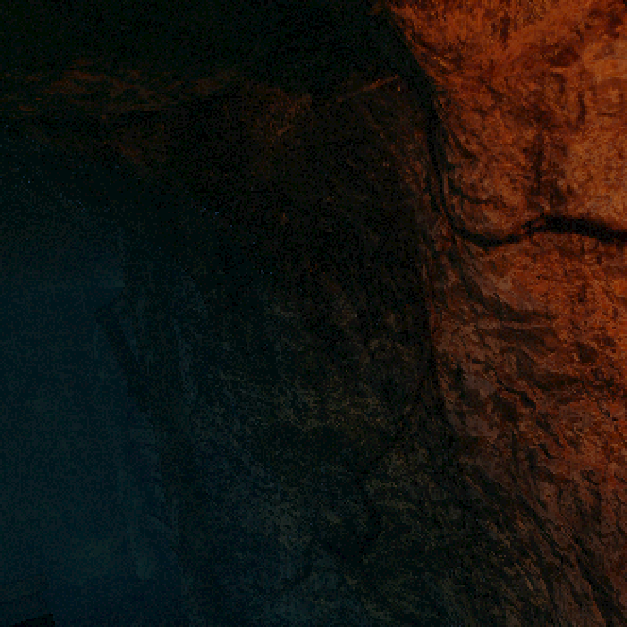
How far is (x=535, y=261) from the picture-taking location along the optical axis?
2508mm

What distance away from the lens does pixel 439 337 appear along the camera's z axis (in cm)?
326

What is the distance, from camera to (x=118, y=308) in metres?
7.53

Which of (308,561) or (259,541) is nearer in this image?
(308,561)

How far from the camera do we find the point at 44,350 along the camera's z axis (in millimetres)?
9464

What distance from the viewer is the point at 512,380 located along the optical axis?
279 cm

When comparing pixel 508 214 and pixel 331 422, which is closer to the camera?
pixel 508 214

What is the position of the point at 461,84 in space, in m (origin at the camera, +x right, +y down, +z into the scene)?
(0.60, -0.89, 2.57)

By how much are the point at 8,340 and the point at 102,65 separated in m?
7.15

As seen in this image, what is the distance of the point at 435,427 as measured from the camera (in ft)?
11.5

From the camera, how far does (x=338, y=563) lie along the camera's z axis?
4.97m

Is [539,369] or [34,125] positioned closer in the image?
[539,369]

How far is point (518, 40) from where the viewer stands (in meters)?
2.44

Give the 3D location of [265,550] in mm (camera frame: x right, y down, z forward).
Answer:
(-538, 2679, 6478)

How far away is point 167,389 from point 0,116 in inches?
129

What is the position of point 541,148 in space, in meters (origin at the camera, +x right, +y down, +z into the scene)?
(0.91, -0.63, 2.49)

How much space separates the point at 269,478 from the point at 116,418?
400 centimetres

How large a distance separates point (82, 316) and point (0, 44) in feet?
23.5

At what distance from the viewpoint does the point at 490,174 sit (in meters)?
2.68

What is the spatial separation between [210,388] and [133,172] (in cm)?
333

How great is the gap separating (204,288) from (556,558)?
3446 millimetres

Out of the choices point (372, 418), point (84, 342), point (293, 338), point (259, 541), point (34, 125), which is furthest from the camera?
point (84, 342)

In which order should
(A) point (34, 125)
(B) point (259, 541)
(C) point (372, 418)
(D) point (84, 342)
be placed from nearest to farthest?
(A) point (34, 125) < (C) point (372, 418) < (B) point (259, 541) < (D) point (84, 342)
